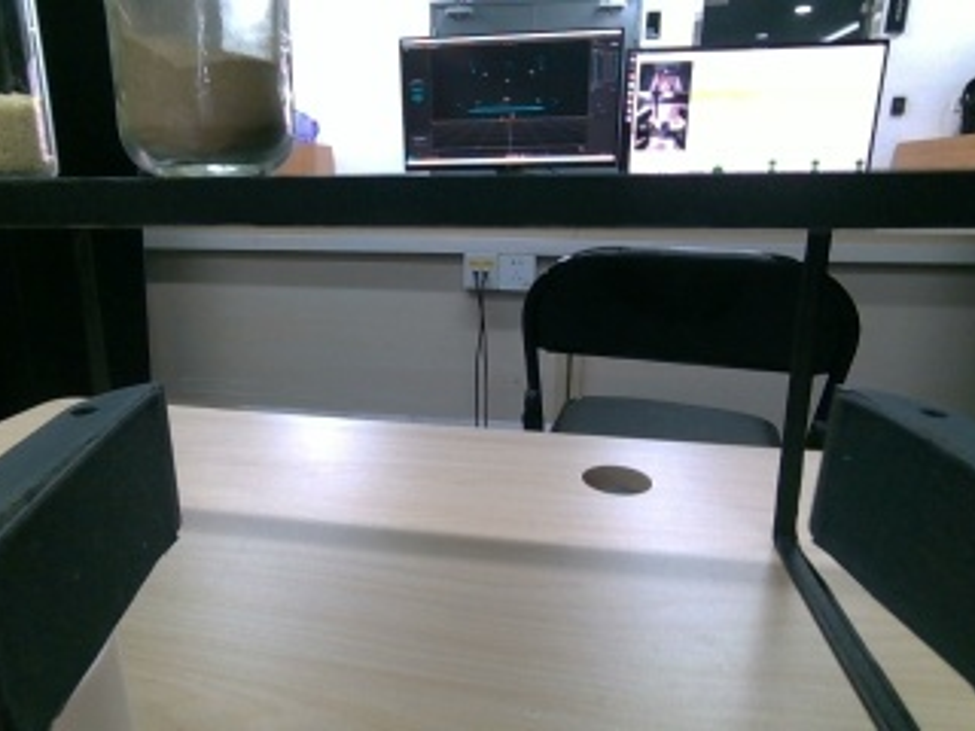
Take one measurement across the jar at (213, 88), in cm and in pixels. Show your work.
True size: about 5.4 cm
Edges: (117, 88), (290, 88)
Apparent size = 290 - 117 = 173 px
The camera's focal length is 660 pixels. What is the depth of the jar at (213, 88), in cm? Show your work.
Distance = focal length * true size / apparent size = 660 * 5.4 / 173 = 20.6 cm
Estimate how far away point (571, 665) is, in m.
0.30
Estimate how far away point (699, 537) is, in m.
0.41
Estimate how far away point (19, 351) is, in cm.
145.0
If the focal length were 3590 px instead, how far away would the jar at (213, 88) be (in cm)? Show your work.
Distance = focal length * true size / apparent size = 3590 * 5.4 / 173 = 112.1 cm
